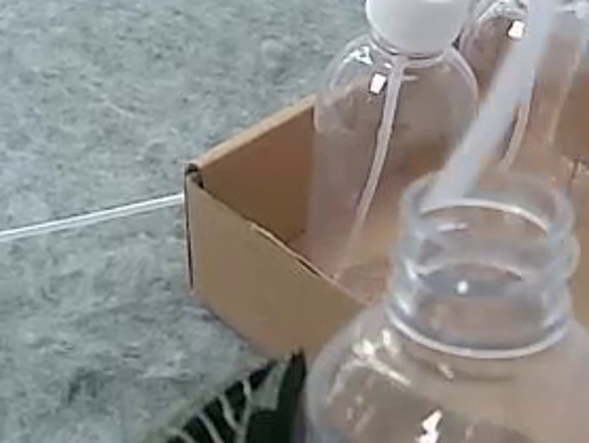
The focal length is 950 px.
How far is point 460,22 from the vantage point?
225mm

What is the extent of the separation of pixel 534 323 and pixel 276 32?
12.32 inches

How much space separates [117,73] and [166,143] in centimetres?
4.7

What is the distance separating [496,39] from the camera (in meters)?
0.27

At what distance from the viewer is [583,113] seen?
305 millimetres

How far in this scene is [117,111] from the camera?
36.8 cm

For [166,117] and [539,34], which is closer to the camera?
[539,34]

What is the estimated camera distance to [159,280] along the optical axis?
12.11 inches

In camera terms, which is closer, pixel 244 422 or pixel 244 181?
pixel 244 422

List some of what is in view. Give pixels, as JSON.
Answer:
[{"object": "dip tube", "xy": [498, 111]}]

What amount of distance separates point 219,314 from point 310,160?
0.06 meters

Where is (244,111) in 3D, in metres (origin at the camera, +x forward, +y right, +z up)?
(0.371, -0.019, 0.042)

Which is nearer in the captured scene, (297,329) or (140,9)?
(297,329)

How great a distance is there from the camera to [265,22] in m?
0.42

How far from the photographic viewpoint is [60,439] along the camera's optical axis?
26.7 centimetres

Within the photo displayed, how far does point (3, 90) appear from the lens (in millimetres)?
374

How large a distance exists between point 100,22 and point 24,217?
117mm

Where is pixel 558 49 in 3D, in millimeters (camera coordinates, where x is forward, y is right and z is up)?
(270, 77, 50)
